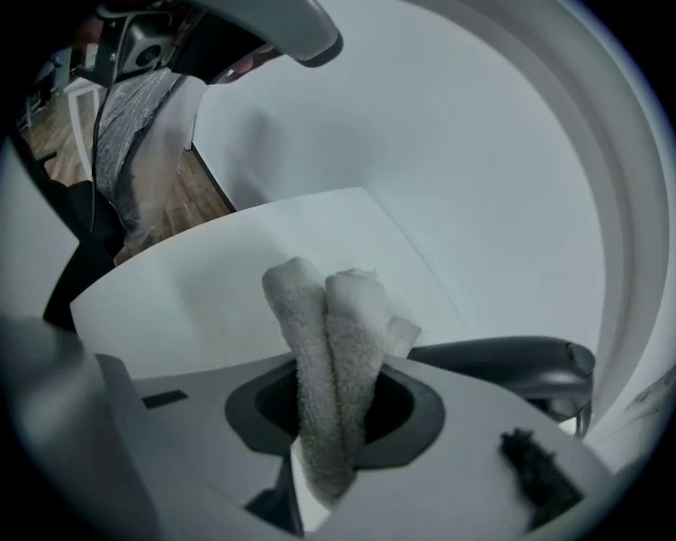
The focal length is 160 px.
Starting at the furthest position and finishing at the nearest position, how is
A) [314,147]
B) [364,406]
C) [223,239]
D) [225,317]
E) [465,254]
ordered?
[314,147], [465,254], [223,239], [225,317], [364,406]

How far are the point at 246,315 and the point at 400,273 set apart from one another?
0.311m

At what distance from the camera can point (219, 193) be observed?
3.184 feet

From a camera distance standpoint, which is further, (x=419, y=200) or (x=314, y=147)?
(x=314, y=147)

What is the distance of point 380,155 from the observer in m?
0.388

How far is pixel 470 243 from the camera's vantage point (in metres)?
0.360

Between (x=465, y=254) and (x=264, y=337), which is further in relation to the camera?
(x=465, y=254)

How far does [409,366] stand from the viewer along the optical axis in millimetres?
71

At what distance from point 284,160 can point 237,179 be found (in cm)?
48.5

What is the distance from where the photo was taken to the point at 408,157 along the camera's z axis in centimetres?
35.3

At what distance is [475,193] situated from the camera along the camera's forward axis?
30.0 centimetres

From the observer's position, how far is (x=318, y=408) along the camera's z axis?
68 millimetres

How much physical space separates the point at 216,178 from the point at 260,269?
1383 millimetres

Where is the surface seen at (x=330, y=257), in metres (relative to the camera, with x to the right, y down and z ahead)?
(-0.012, -0.017, 0.238)

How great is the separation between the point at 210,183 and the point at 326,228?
134.0 cm

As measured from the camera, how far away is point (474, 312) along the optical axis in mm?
428

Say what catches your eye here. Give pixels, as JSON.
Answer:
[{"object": "cloth", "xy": [327, 339]}]

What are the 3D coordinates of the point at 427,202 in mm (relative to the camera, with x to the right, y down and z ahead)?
(241, -180, 383)
